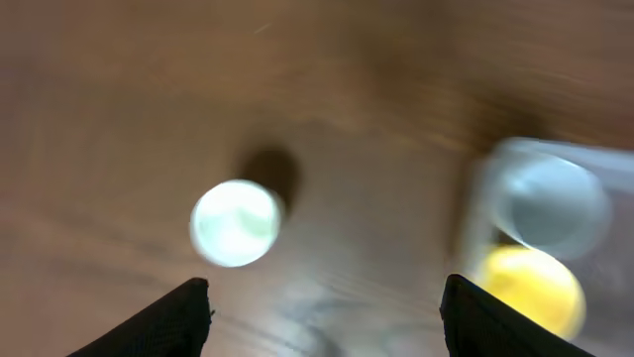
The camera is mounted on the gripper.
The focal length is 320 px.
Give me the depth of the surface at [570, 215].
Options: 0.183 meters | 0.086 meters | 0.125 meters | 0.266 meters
0.266 meters
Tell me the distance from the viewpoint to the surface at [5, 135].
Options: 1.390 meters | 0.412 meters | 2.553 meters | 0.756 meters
0.412 meters
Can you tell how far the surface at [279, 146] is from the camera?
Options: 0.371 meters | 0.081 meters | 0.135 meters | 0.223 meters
0.371 meters
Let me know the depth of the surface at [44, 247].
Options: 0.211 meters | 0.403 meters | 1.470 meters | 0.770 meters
0.403 meters
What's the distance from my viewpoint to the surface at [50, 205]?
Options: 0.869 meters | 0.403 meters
0.403 meters
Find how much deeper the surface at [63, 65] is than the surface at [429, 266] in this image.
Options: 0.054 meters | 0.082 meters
0.054 meters
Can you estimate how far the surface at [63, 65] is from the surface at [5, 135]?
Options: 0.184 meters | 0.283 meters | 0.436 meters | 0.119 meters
0.119 meters
